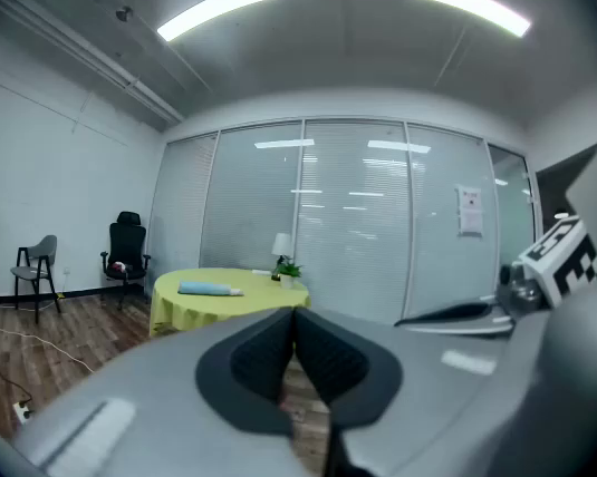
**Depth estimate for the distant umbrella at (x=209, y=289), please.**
Depth: 0.78 m.

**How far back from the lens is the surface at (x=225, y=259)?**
Roughly 1.69 m from the viewpoint.

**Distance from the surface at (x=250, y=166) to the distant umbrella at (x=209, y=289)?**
That's roughly 1.38 m.

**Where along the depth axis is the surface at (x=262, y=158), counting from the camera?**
1.66 m, roughly.

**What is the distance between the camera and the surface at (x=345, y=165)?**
The surface at (x=345, y=165) sits about 1.50 m away.

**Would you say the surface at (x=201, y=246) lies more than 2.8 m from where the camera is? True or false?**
False

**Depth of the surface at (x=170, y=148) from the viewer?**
1.95 m or so.

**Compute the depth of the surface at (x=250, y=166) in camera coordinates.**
1.68 m.

